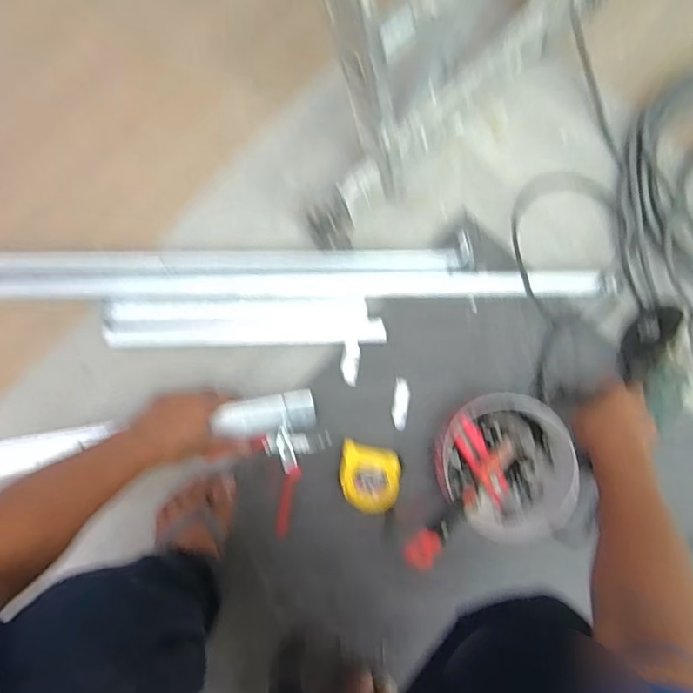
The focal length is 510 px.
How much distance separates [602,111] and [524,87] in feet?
0.395

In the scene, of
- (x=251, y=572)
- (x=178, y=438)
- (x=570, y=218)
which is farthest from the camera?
(x=570, y=218)

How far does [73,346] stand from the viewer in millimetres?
744

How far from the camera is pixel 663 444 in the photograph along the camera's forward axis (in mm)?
799

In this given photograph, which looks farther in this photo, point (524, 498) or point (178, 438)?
point (524, 498)

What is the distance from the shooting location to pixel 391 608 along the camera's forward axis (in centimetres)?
72.8

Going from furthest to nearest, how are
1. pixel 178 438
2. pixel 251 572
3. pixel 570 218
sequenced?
1. pixel 570 218
2. pixel 251 572
3. pixel 178 438

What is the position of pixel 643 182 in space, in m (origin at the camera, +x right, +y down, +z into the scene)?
(0.438, -0.242, 0.755)

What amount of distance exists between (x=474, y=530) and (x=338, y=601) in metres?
0.216

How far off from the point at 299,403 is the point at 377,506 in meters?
0.179

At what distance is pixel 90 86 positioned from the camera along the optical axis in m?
0.808

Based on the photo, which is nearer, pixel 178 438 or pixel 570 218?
pixel 178 438

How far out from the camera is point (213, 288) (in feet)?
2.359

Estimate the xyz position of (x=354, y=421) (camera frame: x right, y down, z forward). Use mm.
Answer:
(12, 110, 749)

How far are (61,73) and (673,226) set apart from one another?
945 millimetres

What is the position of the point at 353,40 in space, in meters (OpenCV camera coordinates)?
(0.007, -0.313, 0.525)

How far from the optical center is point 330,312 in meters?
0.741

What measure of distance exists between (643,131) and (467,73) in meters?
0.281

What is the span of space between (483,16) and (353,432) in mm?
596

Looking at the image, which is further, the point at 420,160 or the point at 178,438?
the point at 420,160

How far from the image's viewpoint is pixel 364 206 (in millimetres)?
736

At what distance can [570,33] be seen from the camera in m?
0.754

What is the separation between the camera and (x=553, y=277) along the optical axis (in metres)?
0.766
